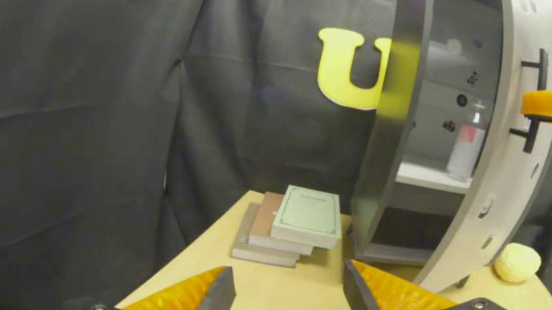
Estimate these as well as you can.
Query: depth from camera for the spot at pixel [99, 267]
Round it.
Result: 69cm
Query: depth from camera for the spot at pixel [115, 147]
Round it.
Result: 72cm
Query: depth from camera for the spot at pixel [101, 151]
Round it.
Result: 67cm
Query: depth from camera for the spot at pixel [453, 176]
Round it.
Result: 48cm
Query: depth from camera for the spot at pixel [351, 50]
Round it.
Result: 81cm
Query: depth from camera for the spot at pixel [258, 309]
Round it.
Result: 45cm
